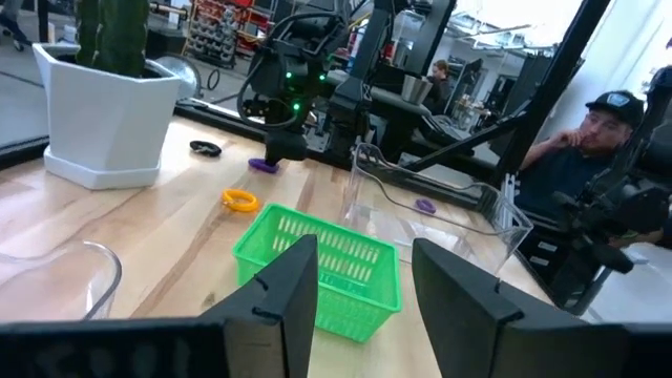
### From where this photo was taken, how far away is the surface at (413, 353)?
10.6 in

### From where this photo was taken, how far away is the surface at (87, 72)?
13.6 in

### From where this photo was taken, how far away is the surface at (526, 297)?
2.7 in

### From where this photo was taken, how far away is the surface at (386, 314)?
10.3 in

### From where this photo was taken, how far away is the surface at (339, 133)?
25.7 in

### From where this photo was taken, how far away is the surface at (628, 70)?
86.6 in

